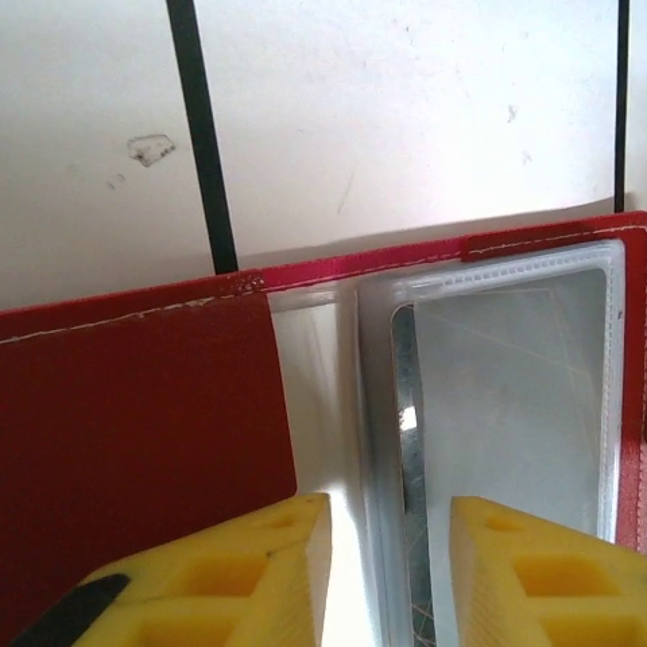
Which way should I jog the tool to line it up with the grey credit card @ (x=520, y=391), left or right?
Right.
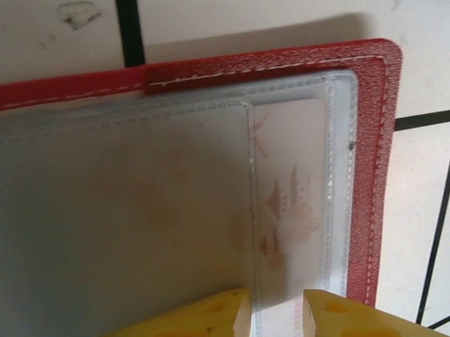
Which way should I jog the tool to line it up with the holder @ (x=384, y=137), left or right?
Right.
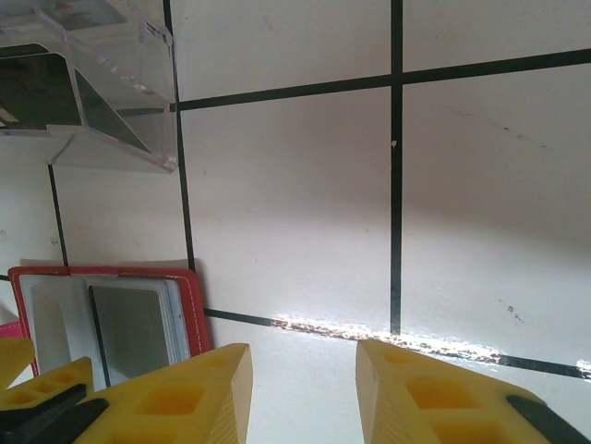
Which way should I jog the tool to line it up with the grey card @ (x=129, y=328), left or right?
Left.
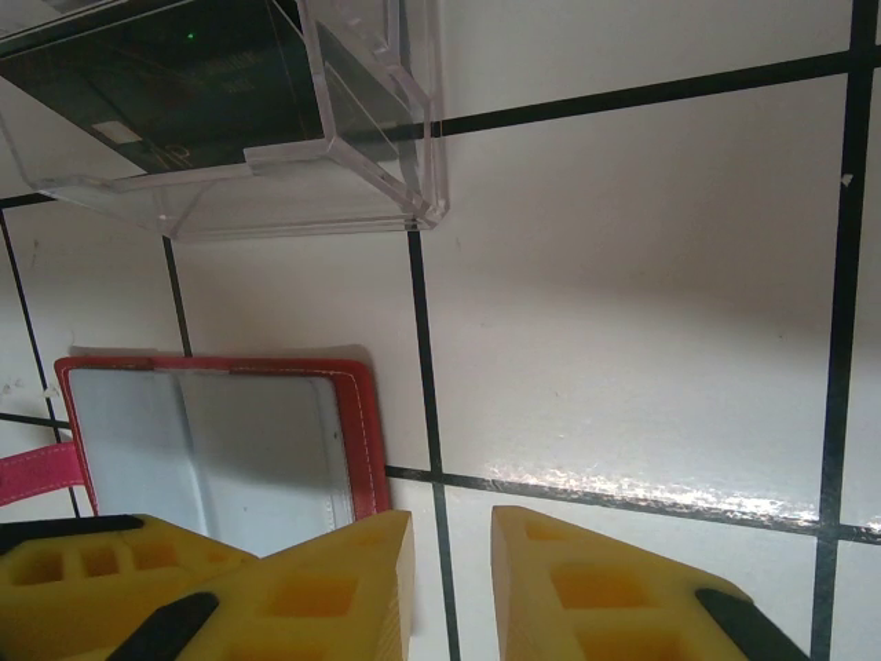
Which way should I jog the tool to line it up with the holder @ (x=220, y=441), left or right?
Left.
